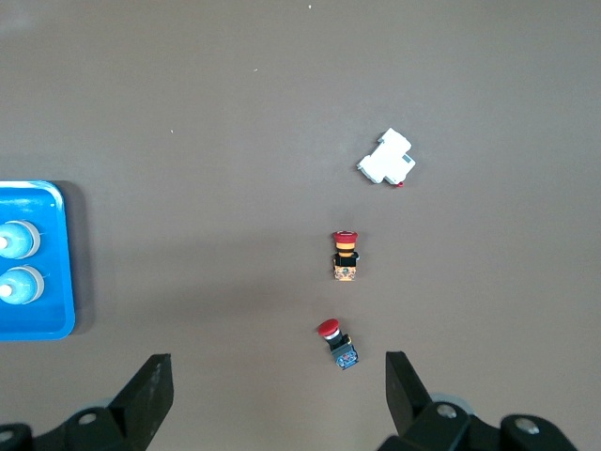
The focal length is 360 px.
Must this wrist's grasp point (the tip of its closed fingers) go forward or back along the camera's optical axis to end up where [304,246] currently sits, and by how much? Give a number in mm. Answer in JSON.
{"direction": "forward", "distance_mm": 441}

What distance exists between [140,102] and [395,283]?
1.682 ft

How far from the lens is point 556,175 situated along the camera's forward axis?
58.7 cm

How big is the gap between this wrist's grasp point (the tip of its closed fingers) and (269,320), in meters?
0.469

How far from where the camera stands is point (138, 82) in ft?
1.902

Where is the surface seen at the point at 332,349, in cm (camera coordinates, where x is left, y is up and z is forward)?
(-5.0, -20.4, 60.3)

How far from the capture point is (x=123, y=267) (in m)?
0.613

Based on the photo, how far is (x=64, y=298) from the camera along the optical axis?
0.586 meters

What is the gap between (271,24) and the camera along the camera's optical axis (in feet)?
1.863

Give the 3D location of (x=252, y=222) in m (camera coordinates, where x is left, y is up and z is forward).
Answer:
(0.084, 0.008, 0.601)

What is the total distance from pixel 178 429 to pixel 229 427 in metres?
0.092

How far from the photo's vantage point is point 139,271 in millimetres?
613

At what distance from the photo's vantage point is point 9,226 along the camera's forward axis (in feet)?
1.889

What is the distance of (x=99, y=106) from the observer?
585 mm

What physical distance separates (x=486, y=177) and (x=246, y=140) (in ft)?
1.296

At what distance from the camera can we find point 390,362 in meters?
0.143

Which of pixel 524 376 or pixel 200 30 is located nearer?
pixel 200 30

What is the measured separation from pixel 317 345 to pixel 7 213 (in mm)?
568

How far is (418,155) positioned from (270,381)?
0.458m

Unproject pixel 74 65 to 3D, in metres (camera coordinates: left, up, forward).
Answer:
(0.367, 0.260, 0.578)

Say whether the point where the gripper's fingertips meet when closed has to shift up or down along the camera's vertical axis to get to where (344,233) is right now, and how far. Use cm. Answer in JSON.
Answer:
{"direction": "up", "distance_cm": 4.9}

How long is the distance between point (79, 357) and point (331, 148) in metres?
0.566

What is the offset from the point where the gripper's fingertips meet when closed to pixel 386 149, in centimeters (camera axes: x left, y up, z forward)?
(-13.8, 17.7, 39.0)

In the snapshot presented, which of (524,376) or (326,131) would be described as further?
(524,376)
